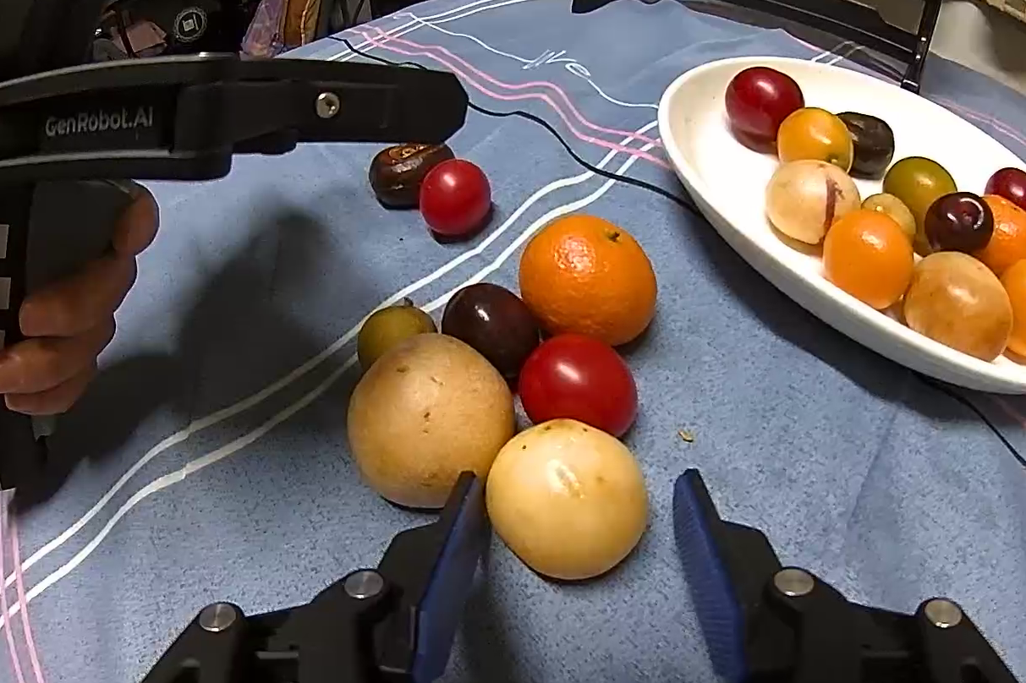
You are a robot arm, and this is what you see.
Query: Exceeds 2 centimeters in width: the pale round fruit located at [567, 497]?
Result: Yep.
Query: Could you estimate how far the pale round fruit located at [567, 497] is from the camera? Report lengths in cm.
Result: 10.8 centimeters.
